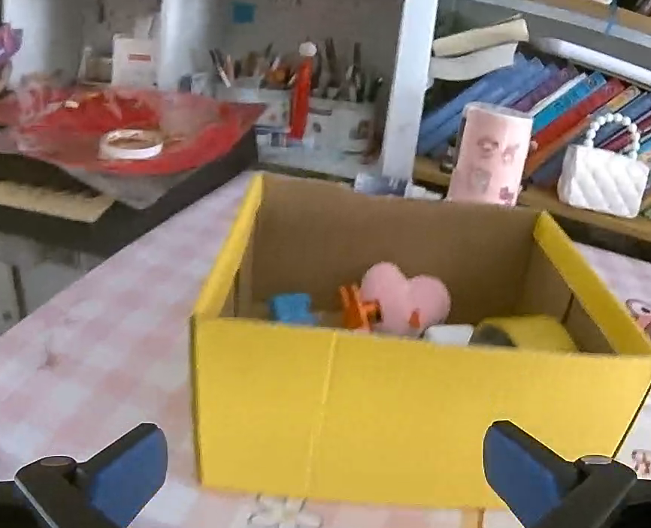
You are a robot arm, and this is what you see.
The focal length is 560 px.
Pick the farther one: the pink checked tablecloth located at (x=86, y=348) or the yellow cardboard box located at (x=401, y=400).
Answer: The pink checked tablecloth, I'd say.
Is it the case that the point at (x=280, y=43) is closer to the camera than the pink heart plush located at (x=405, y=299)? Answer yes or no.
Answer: No.
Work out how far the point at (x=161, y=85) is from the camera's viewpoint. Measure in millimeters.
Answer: Maybe 896 mm.
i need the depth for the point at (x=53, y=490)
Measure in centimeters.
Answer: The depth is 8.1 cm.
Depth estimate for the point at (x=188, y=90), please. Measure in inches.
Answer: Estimated at 36.7 in.
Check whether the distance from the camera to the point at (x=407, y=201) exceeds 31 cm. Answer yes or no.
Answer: Yes.
